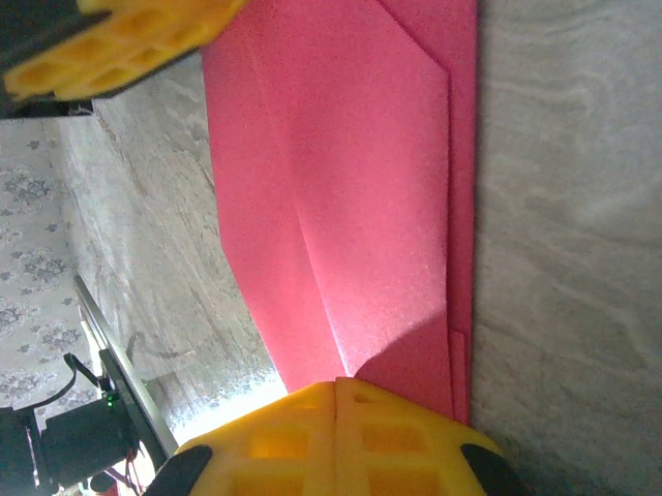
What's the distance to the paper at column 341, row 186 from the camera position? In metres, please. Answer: Estimated at 0.079 metres.
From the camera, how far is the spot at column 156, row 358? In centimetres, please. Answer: Depth: 25.9 centimetres.
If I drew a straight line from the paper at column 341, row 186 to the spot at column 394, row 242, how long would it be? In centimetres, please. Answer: It comes to 1.6 centimetres.
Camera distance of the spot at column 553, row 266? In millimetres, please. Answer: It's roughly 54 millimetres from the lens.
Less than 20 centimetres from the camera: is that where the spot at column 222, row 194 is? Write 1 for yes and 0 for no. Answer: 1
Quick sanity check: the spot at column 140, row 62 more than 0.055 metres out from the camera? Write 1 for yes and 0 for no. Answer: 1
